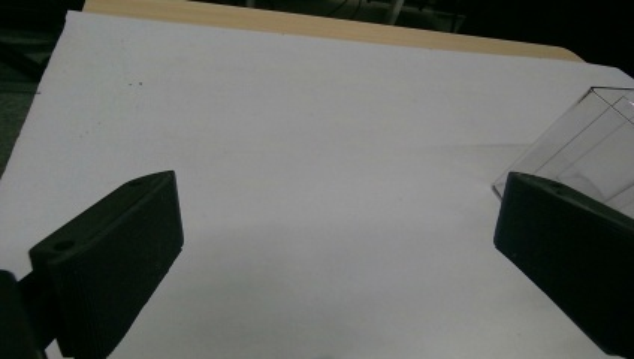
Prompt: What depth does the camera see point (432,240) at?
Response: Depth: 231mm.

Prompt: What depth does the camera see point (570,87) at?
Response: Depth: 458mm.

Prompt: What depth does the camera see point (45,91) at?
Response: Depth: 234mm.

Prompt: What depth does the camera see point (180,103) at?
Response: Depth: 259mm.

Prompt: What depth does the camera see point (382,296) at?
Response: Depth: 195mm.

